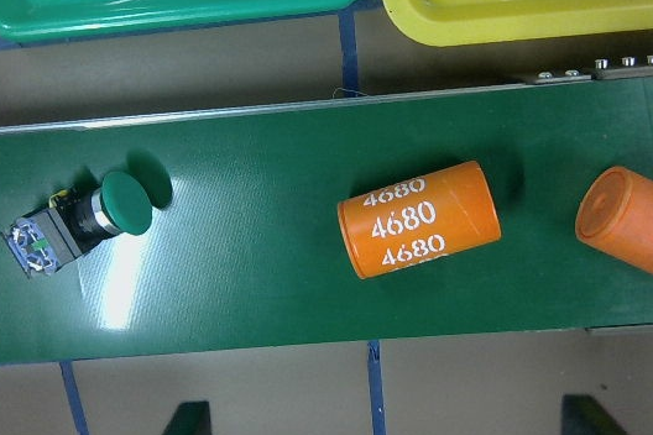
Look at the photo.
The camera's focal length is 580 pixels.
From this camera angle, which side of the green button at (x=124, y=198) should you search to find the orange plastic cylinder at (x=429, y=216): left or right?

right

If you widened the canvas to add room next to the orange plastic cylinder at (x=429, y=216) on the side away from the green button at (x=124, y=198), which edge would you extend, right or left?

right

